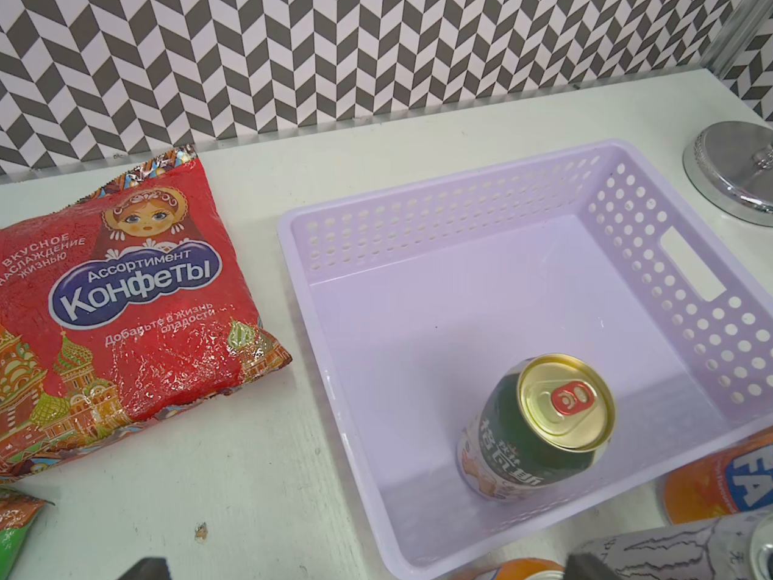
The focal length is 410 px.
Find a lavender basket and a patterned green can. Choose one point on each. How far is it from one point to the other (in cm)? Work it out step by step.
Lavender basket: pixel (464, 272), depth ≈ 41.1 cm
Patterned green can: pixel (537, 435), depth ≈ 23.1 cm
Difference across the image ≈ 11.0 cm
Depth difference = 41.1 - 23.1 = 18.0 cm
Straight-line distance = √(difference across the image² + depth difference²) = √(11.0² + 18.0²) = 21.1 cm
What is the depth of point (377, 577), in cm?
28.3
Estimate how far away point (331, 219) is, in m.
0.336
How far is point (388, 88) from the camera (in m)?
0.506
